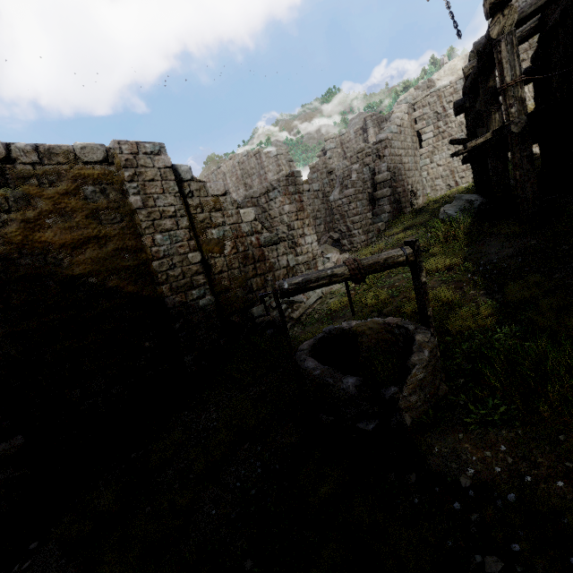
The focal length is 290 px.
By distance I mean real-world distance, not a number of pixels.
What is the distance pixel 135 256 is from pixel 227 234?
9.61 feet

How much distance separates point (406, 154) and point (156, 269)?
1867 centimetres

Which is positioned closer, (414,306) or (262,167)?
(414,306)

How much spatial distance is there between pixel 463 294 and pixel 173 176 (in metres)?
7.62

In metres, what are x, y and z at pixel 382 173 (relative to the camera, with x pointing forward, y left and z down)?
(17.42, -5.85, -6.89)

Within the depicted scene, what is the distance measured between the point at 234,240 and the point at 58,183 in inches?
181

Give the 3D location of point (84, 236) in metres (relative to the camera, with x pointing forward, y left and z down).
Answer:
(6.62, 4.66, -1.15)

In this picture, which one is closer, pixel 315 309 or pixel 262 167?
pixel 315 309

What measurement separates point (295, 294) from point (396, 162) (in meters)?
17.7

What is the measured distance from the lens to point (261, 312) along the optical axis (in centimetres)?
969

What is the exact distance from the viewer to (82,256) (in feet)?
21.6

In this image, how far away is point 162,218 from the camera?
756cm

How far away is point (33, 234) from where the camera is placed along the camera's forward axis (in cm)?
603

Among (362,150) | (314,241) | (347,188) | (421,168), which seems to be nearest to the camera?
(314,241)

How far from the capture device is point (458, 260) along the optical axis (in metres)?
6.87

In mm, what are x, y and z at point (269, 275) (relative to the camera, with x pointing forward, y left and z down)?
(10383, 633, -406)

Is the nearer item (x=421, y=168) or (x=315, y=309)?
(x=315, y=309)

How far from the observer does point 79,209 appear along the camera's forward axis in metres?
6.59

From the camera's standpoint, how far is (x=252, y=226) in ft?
32.8

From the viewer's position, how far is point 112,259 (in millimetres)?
6965

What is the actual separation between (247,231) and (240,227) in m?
0.30

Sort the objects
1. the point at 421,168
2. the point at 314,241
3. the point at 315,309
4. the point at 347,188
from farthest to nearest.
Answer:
the point at 421,168, the point at 347,188, the point at 314,241, the point at 315,309

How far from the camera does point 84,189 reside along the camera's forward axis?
6.71 metres
